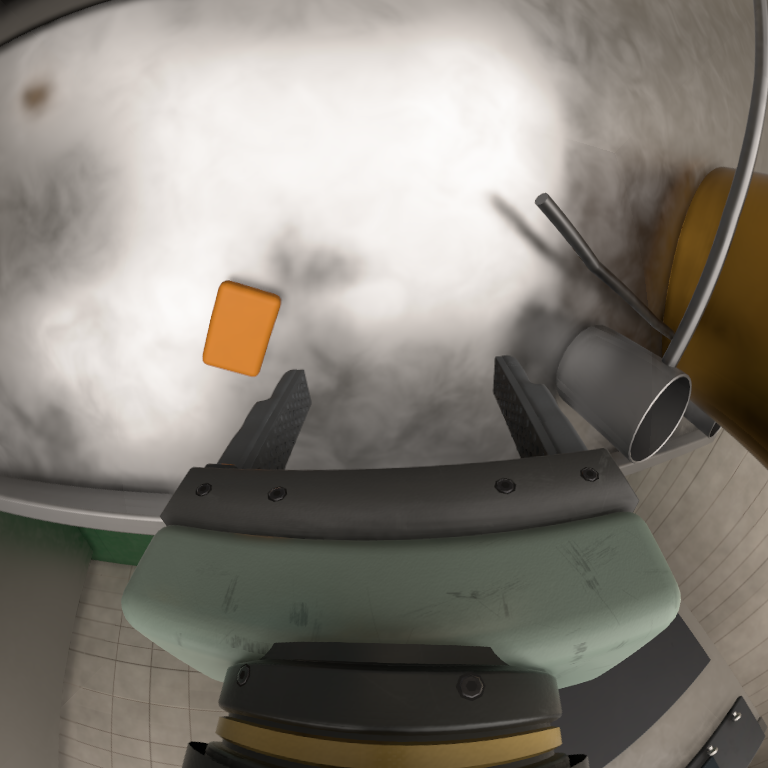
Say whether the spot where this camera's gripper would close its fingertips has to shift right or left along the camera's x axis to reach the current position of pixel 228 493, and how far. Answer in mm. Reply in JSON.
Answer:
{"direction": "left", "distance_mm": 45}

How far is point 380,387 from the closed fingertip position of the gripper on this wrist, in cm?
15.4

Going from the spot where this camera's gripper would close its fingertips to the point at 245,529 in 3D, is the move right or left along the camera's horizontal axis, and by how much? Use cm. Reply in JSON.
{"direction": "left", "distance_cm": 3.7}

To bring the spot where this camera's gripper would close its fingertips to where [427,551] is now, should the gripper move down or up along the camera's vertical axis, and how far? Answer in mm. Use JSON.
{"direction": "down", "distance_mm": 31}

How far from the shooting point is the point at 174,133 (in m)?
0.167

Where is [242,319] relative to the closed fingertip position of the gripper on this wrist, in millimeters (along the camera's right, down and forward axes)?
(-113, -46, 72)

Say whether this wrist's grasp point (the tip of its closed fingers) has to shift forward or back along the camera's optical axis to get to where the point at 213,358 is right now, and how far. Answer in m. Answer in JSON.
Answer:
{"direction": "forward", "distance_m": 0.080}

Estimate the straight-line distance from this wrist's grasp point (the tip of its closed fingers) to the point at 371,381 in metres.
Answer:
0.149

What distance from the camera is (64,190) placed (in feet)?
0.502

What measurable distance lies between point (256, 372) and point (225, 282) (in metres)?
0.076

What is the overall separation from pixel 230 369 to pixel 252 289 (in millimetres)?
66

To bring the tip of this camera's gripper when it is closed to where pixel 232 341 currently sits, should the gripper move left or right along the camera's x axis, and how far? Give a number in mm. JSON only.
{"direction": "left", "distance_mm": 123}

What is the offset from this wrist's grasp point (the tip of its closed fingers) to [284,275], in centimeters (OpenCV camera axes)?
(-8.4, -8.1, 8.2)

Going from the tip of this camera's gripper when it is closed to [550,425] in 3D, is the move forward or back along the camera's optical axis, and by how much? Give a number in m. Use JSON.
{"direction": "back", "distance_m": 0.061}

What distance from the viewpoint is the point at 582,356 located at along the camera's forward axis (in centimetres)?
32.9

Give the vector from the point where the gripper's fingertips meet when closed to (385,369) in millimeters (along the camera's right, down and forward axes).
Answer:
(-6, -11, 145)

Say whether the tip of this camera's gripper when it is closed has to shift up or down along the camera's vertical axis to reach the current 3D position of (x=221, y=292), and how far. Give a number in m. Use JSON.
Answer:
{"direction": "up", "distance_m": 0.065}

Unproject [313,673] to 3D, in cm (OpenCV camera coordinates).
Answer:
(-0.9, 3.6, 3.1)

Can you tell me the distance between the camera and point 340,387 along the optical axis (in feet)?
1.006

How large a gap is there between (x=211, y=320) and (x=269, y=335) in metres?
0.047
